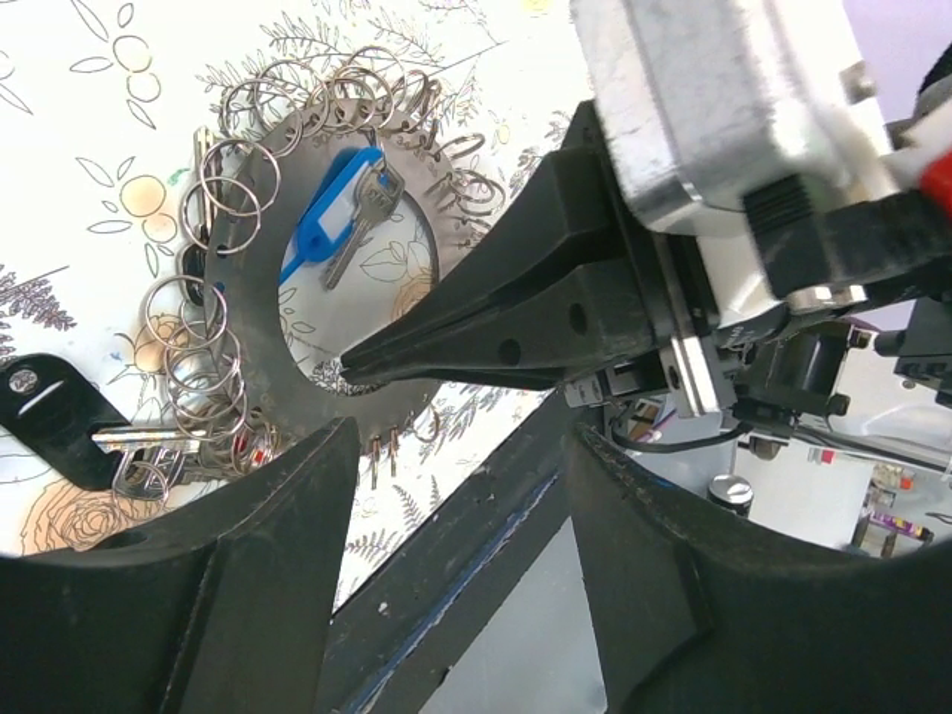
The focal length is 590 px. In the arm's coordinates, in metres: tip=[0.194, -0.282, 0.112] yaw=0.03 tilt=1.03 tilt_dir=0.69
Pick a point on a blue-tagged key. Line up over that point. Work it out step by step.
Blue-tagged key: pixel (325, 226)
Spot straight below the gripper: (253, 363)
Error right in the image ≈ 0.030 m
Error up in the image ≈ 0.045 m
Image right, in the arm's axes = (cos(yaw), sin(yaw)) = (cos(0.03), sin(0.03)) = (1.000, 0.030)
Image up, in the arm's axes = (-sin(yaw), cos(yaw)) = (-0.030, 1.000)
Move = error right × image right + error up × image up = 0.030 × (1.000, 0.030) + 0.045 × (-0.030, 1.000) = (0.029, 0.046) m
Target = tip + move = (0.194, -0.282) + (0.029, 0.046) = (0.223, -0.236) m
Distance to move = √(0.029² + 0.046²) = 0.054 m
Lined up before the move (within 0.02 m)? 0.054 ≥ 0.02, so no
